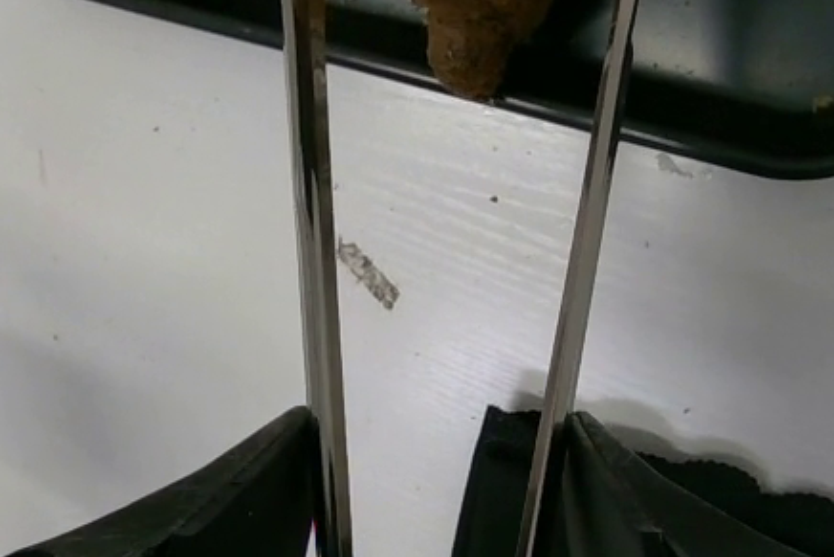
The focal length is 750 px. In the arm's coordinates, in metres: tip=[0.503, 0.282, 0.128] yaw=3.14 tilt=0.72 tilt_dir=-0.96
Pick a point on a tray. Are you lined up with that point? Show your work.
Tray: at (823, 16)
Going straight down, the gripper lands at: (601, 303)
Gap right in the image ≈ 0.054 m
Gap up in the image ≈ 0.082 m
Image right, in the arm's axes = (cos(yaw), sin(yaw)) = (cos(3.14), sin(3.14)) = (-1.000, 0.002)
Image up, in the arm's axes = (-sin(yaw), cos(yaw)) = (-0.002, -1.000)
Move = gap right * image right + gap up * image up = 0.054 * (-1.000, 0.002) + 0.082 * (-0.002, -1.000) = (-0.054, -0.082) m
Goal = tip + move = (0.503, 0.282) + (-0.054, -0.082) = (0.449, 0.200) m
Length of the move = sqrt((-0.054)^2 + (-0.082)^2) = 0.098 m
Lined up (within 0.02 m)? 0.098 >= 0.02, so no
